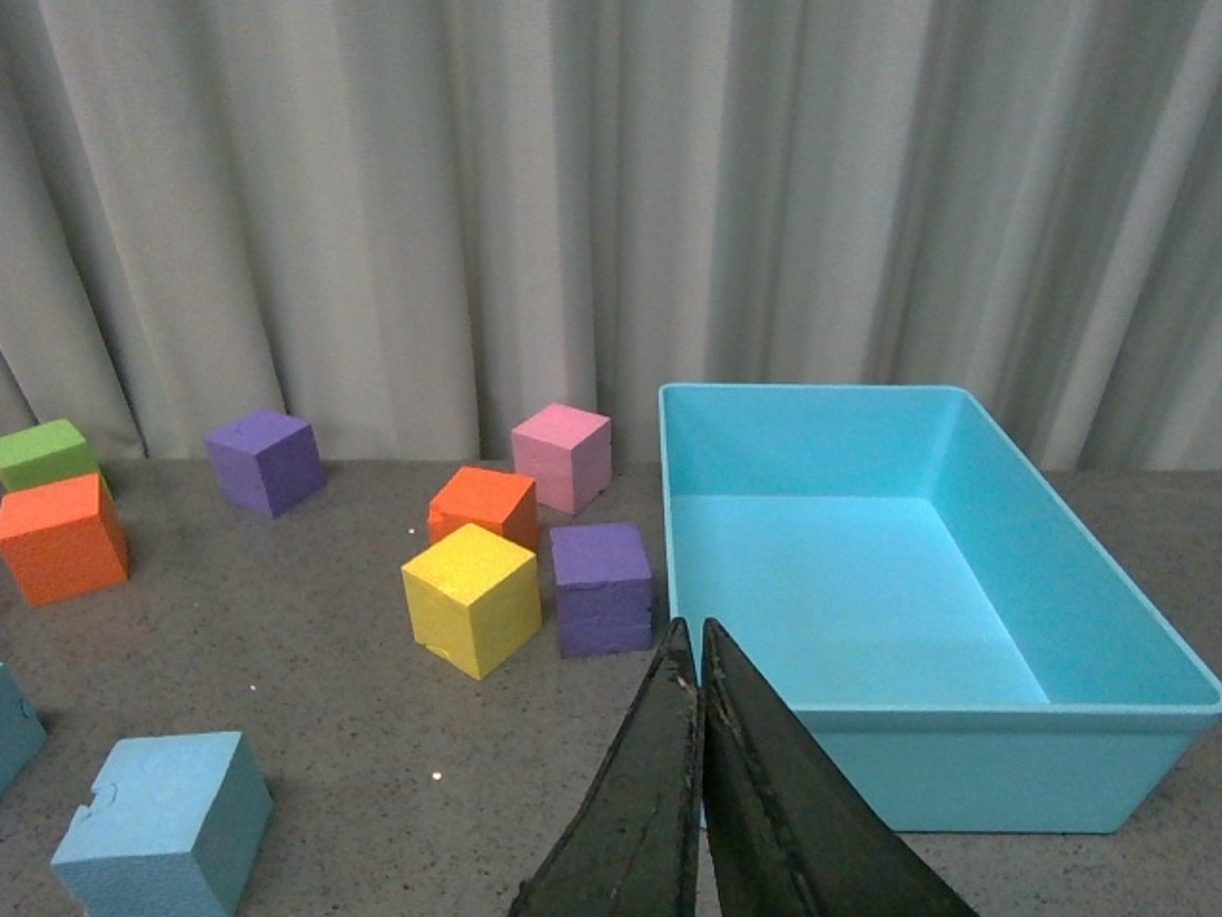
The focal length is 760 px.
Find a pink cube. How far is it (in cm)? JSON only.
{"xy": [562, 447], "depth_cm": 60.6}
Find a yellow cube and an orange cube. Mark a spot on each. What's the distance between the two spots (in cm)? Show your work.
Yellow cube: at (472, 587), depth: about 44.6 cm
Orange cube: at (62, 530), depth: about 51.4 cm
Gap across the image: about 29.5 cm
Depth gap = 51.4 - 44.6 = 6.8 cm
Straight-line distance = sqrt(gap across the image^2 + depth gap^2) = sqrt(29.5^2 + 6.8^2) = 30.3 cm
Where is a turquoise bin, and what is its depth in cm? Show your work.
Pixel: (969, 654)
Edge pixels: (698, 385), (1133, 809)
Span in the image = sqrt((1133 - 698)^2 + (809 - 385)^2) = 607 px
True span: about 37.9 cm
Distance = focal length * true span / span in the image = 760 * 37.9 / 607 = 47.5 cm
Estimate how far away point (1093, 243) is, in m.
0.641
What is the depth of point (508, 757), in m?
0.420
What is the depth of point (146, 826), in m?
0.321
